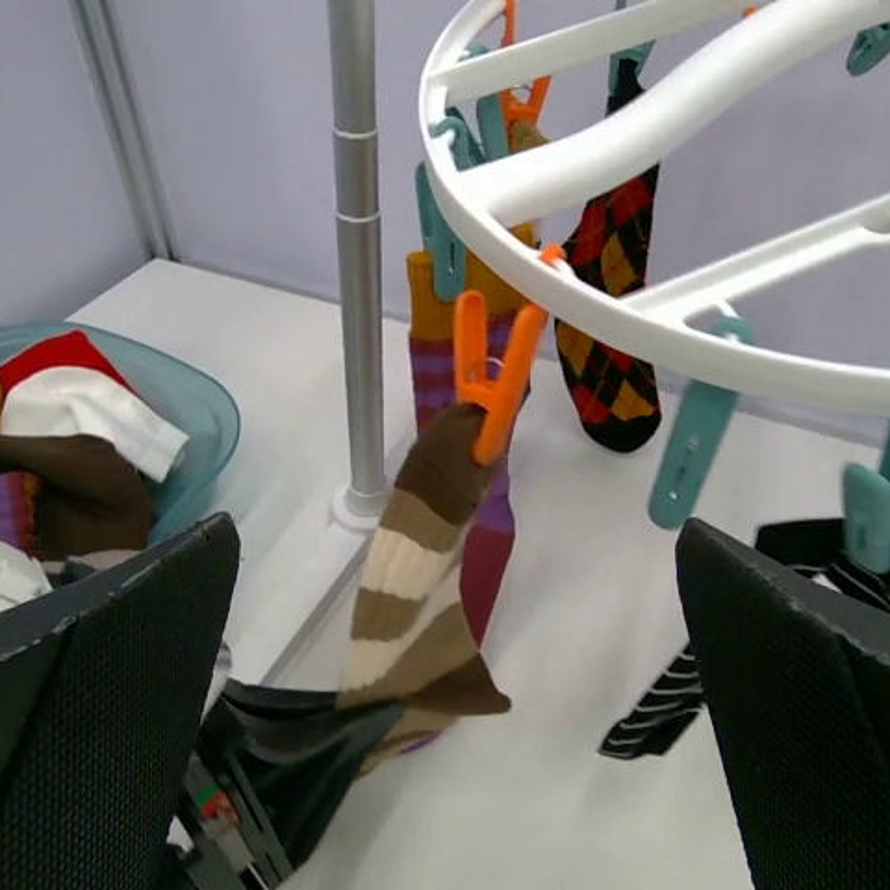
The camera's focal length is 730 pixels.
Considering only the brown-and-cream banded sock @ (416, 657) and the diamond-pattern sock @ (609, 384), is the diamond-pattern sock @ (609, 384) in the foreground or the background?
the background
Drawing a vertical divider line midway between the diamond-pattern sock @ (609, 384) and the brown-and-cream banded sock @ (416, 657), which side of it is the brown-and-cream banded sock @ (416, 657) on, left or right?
left
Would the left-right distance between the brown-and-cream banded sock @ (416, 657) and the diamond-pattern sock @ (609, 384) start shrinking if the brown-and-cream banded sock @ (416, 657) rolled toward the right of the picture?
yes
